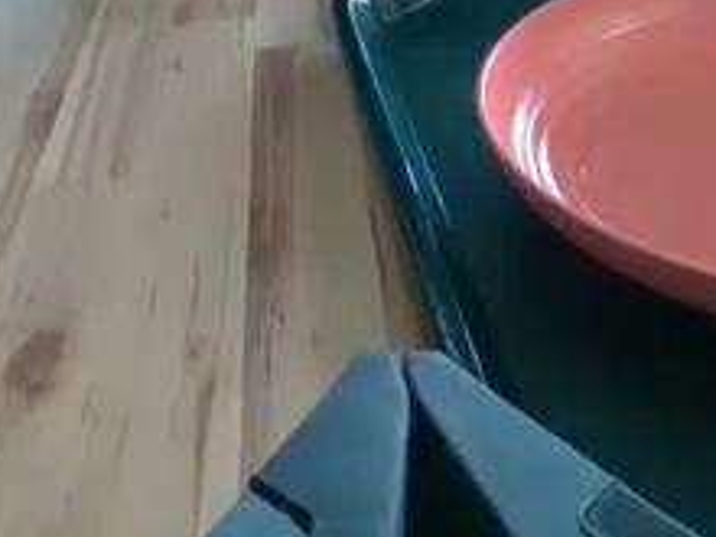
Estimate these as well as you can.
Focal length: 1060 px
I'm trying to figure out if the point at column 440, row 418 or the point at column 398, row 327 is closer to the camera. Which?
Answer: point at column 440, row 418
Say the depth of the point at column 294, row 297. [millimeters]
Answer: 346
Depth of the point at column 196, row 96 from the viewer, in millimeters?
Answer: 469
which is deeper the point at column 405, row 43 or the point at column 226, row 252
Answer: point at column 405, row 43
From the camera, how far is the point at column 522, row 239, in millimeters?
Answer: 361
